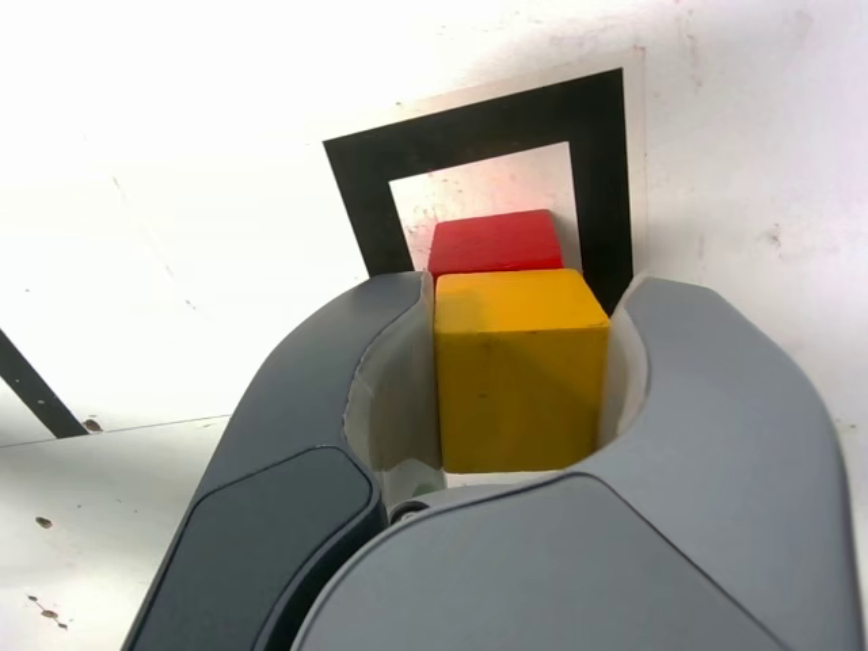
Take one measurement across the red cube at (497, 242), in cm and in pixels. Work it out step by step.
Actual span ≈ 4.1 cm
Edges: (430, 248), (560, 238)
Span in the image = √((560 - 430)² + (248 - 238)²) = 130 px
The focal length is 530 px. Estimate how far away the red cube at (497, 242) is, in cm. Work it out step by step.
Distance = focal length · actual span / span in the image = 530 · 4.1 / 130 = 16.7 cm
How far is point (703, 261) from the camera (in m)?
0.192
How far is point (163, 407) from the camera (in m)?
0.253
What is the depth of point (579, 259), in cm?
19.5
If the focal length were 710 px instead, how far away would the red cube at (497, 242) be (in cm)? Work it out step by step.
Distance = focal length · actual span / span in the image = 710 · 4.1 / 130 = 22.4 cm
